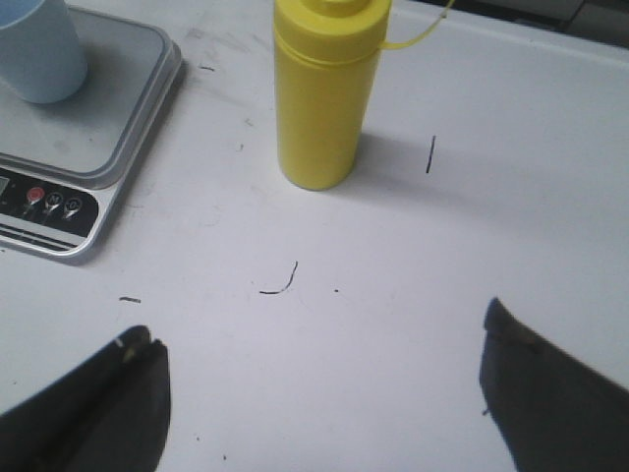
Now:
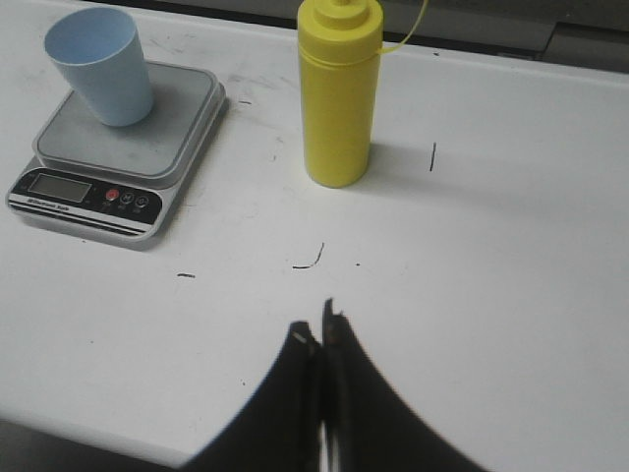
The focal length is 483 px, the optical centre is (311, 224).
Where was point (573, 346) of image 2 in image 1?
hidden
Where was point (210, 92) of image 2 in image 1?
[162, 58]
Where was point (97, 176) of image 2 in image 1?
[17, 168]
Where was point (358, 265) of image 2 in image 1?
[336, 291]
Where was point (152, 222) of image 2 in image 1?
[86, 233]
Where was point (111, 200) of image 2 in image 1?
[34, 202]
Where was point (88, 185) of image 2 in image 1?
[5, 180]
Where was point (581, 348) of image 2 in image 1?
hidden
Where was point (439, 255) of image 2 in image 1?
[432, 281]
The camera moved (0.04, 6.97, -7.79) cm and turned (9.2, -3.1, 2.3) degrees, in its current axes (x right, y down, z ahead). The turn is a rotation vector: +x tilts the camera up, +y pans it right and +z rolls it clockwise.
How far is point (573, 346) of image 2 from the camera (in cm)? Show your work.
Match in image 1: hidden, so can't triangulate
Estimated depth ≈ 38.1 cm
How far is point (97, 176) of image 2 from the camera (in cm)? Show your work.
Match in image 1: (17, 168)
Lens distortion: small
Corrected for the turn = (17, 168) rotated by (-9.2, 3.1, -2.3) degrees = (52, 257)
Disparity in y = 257 - 176 = 81 px
Pixels from centre = 257 - 224 = 33 px
Depth = (focal length · move down - pixels from centre · move ahead) / disparity = (483 · 6.97 - 33 · (-7.79)) / 81 = (3366.51 - (-257.07)) / 81 = 3623.58 / 81 = 44.7 cm
